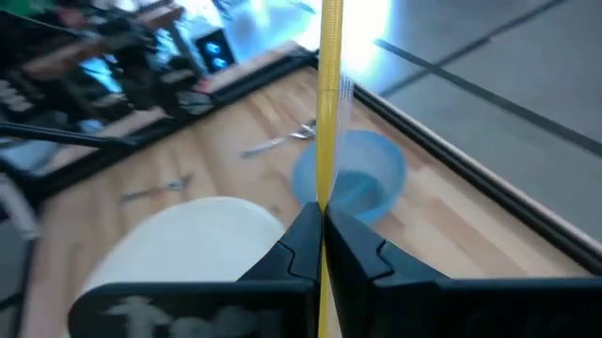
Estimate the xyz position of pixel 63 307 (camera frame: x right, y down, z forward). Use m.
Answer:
(-0.382, 0.228, 0.491)

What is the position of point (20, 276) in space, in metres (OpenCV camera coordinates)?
(-0.513, 0.201, 0.558)

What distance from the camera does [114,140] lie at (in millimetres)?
695

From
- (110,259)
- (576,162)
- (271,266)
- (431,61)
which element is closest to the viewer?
(271,266)

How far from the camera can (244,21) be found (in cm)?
318.9

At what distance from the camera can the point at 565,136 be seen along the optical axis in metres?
1.439

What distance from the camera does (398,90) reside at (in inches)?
76.88

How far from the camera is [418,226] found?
445 mm

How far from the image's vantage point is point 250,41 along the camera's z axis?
2.812 m

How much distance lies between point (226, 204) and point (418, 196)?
0.330 meters

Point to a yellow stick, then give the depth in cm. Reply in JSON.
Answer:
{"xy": [329, 103], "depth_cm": 10.9}

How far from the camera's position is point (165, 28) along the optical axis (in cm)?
136.8

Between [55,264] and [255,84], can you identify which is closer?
[55,264]

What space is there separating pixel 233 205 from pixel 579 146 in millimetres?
1635

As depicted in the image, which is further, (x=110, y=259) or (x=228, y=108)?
(x=228, y=108)

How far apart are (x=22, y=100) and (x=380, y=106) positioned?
1724 mm

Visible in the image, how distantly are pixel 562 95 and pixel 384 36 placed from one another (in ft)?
4.218

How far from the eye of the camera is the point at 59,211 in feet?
2.147
